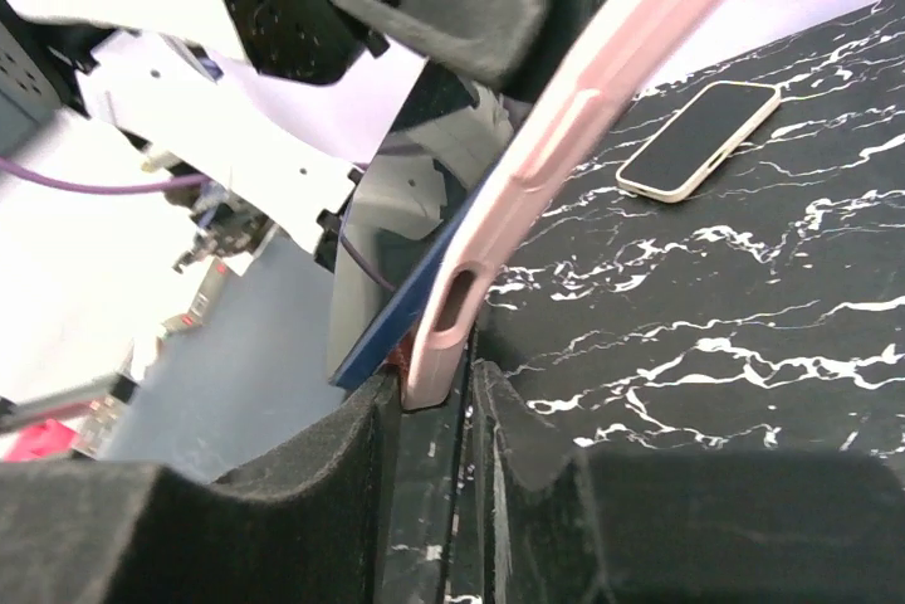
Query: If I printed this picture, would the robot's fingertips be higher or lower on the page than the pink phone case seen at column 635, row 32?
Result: lower
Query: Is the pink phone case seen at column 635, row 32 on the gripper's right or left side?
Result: right
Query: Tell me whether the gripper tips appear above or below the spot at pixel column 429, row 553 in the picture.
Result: above
